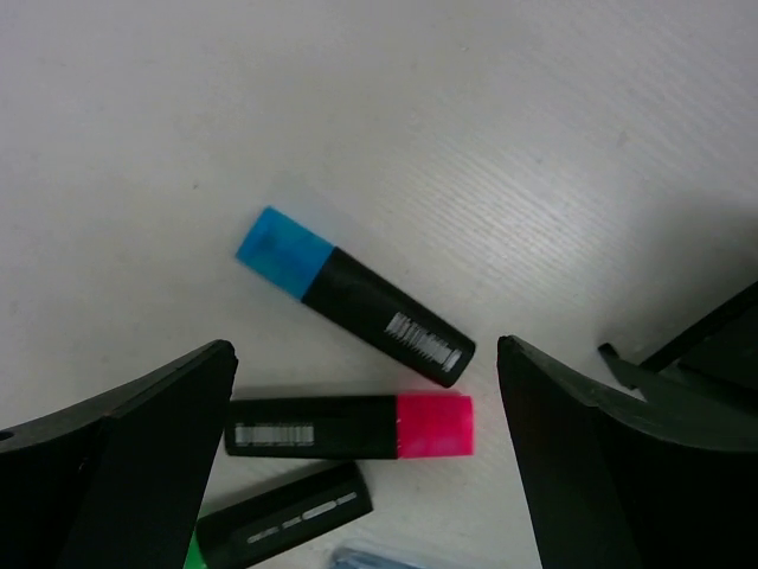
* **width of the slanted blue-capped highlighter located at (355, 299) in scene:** 2.7 centimetres
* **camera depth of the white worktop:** 20.2 centimetres
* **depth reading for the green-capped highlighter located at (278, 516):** 19.8 centimetres
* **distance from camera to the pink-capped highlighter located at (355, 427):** 19.4 centimetres
